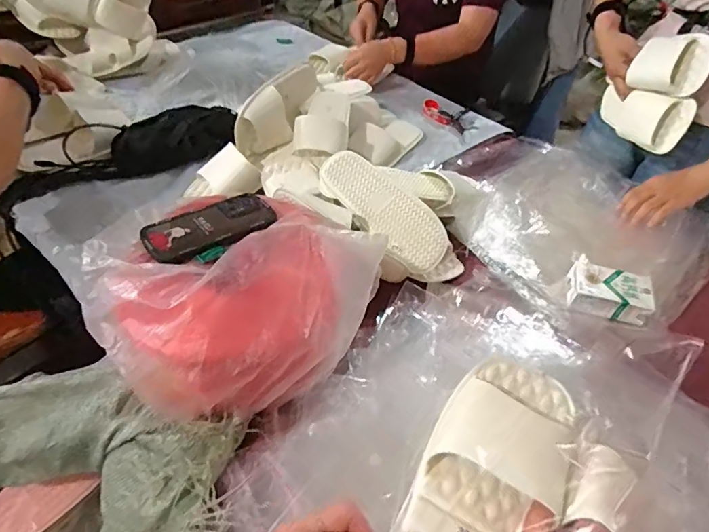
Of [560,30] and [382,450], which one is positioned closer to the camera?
[382,450]

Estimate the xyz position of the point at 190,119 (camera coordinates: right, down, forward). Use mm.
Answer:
(-320, -286, 913)

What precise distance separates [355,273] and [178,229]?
0.24 metres

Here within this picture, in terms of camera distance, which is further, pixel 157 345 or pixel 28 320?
pixel 28 320

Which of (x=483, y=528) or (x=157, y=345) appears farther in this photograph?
(x=157, y=345)

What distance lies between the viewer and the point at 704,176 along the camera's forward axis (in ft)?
2.71

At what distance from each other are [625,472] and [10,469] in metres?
0.71

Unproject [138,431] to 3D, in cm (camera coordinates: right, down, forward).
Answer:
(-24.6, 18.8, 53.1)

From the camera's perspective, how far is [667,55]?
2.799 ft

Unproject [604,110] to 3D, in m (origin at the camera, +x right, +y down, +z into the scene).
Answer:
(0.531, -0.332, 1.013)

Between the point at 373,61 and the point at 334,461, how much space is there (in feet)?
3.21

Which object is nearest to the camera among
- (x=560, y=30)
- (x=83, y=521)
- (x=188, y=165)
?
(x=83, y=521)

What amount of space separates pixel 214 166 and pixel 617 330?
2.388ft

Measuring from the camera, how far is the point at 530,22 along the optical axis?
1599 millimetres

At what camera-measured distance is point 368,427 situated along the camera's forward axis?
53.9cm

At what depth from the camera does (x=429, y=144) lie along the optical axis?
3.563 feet

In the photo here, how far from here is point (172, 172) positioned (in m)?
0.89

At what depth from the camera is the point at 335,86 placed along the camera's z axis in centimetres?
102.9

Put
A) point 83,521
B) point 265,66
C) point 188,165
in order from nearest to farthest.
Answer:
point 83,521 → point 188,165 → point 265,66

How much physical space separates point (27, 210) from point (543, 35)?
158.2 cm

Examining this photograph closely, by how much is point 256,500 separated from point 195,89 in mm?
990

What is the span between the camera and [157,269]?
0.52 metres

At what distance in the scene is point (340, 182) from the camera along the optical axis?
2.435ft
